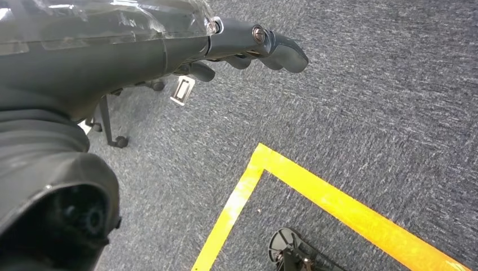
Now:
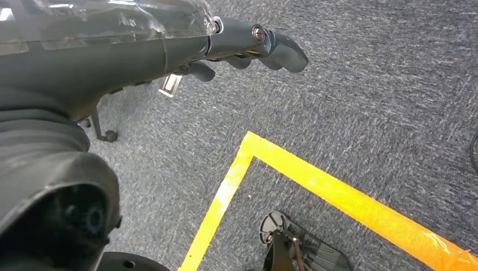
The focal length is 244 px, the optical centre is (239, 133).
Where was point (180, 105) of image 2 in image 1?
[190, 114]
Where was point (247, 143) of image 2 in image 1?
[258, 155]
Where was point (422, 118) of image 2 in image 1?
[445, 138]
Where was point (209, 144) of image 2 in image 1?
[219, 154]
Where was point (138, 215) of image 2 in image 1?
[145, 223]
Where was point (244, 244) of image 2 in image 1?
[252, 260]
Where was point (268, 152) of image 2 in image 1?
[279, 165]
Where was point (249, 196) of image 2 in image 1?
[259, 210]
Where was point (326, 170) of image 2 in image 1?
[340, 187]
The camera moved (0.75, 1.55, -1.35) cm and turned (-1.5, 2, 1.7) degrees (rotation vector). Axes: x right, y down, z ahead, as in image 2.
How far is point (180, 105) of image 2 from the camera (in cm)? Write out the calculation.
Match in image 1: (190, 114)
Lens distortion: small
With the camera's turn undone = (190, 114) rotated by (1.5, -2, -1.7) degrees = (180, 109)
Parallax in y = 109 - 105 = 4 px, too small to triangulate
Estimated depth ≈ 94.0 cm
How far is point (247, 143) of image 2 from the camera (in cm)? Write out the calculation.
Match in image 1: (258, 155)
Lens distortion: small
With the camera's turn undone = (258, 155) rotated by (1.5, -2, -1.7) degrees = (250, 148)
Parallax in y = 148 - 143 = 5 px, too small to triangulate
Estimated depth ≈ 71.6 cm
